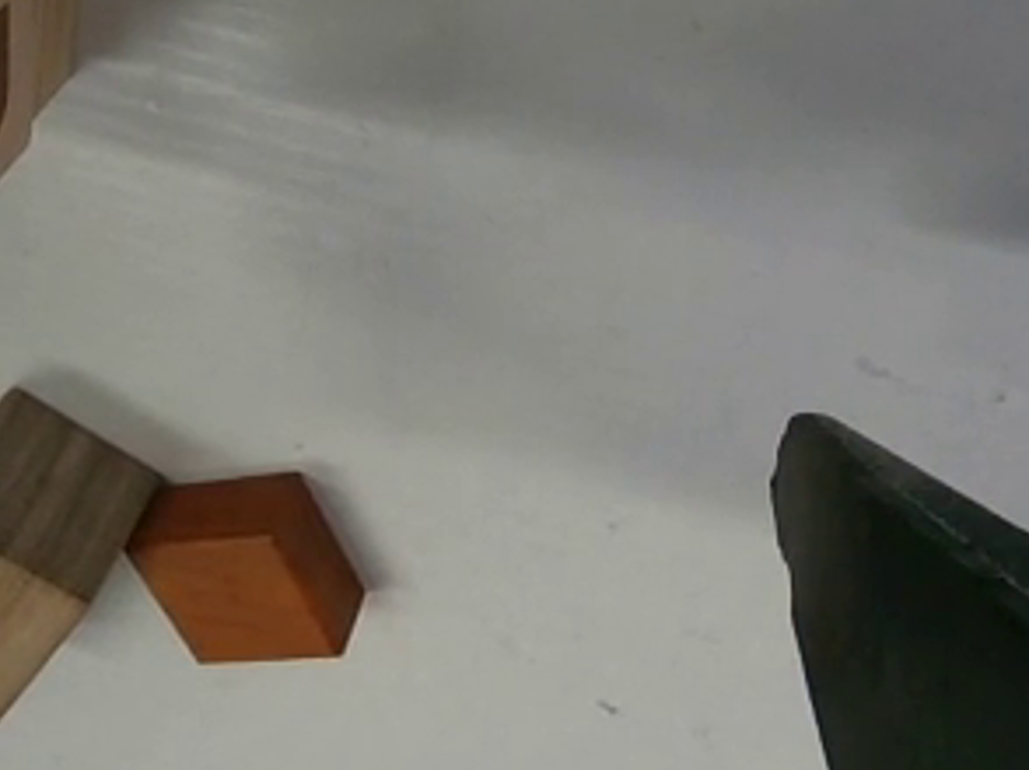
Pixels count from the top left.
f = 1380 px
Measured across, the brown wooden block at (x=246, y=572) comes to 3.4 centimeters.
The depth of the brown wooden block at (x=246, y=572) is 22.3 centimeters.
